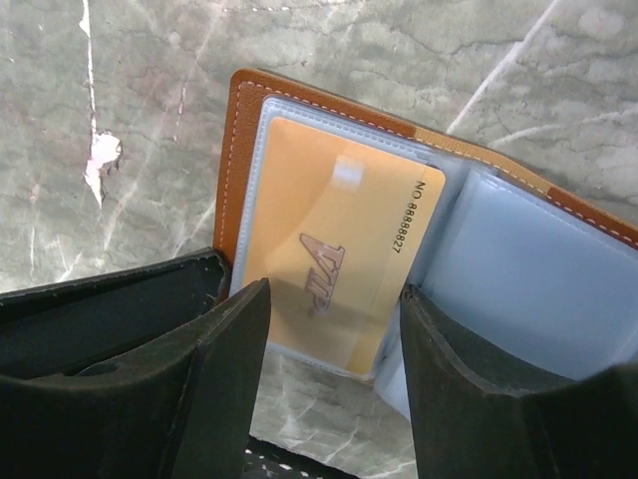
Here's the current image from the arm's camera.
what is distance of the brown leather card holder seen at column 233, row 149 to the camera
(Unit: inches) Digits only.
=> 5.9
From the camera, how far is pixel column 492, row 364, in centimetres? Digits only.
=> 7.6
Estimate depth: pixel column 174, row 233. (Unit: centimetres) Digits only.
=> 17.7
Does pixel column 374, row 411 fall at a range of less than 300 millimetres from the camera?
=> Yep.
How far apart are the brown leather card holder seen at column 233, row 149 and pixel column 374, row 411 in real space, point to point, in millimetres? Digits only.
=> 123
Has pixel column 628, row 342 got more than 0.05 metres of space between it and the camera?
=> Yep.
